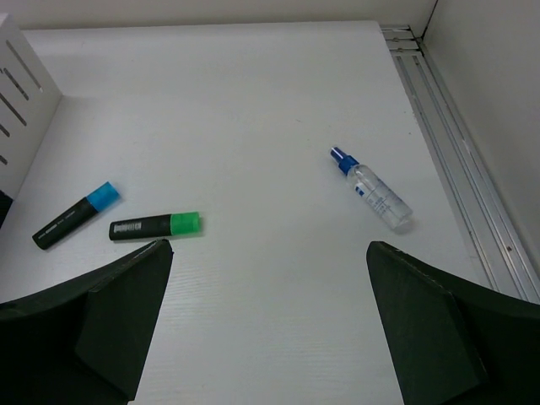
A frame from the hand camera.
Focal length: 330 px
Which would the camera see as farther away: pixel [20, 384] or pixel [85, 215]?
Pixel [85, 215]
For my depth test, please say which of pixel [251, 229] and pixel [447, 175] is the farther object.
Pixel [447, 175]
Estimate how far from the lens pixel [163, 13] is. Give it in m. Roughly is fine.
0.57 meters
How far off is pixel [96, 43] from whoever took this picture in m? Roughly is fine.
0.56 meters
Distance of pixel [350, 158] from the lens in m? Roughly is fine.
0.43 meters
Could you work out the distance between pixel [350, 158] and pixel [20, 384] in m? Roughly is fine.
0.41 meters
